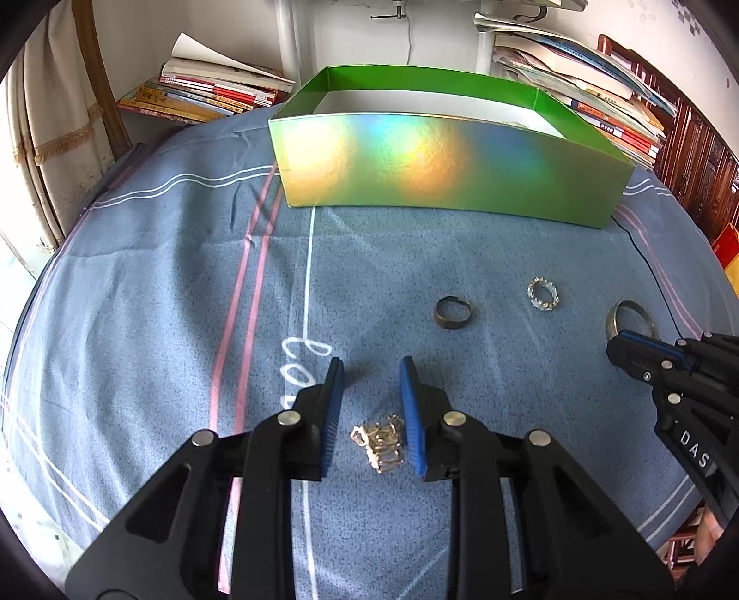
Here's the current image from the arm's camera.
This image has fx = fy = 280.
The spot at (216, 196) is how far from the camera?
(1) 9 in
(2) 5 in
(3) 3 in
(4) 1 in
1
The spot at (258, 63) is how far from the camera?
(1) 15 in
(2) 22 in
1
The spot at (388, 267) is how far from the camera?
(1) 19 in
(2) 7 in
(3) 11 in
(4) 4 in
2
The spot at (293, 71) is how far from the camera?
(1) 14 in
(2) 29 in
1
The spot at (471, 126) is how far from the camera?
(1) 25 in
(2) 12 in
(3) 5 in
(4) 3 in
3
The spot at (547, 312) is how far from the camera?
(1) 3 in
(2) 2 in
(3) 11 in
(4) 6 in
4
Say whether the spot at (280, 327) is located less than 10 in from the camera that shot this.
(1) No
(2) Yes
2
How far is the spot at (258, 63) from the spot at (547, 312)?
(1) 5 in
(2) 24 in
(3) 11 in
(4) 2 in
2
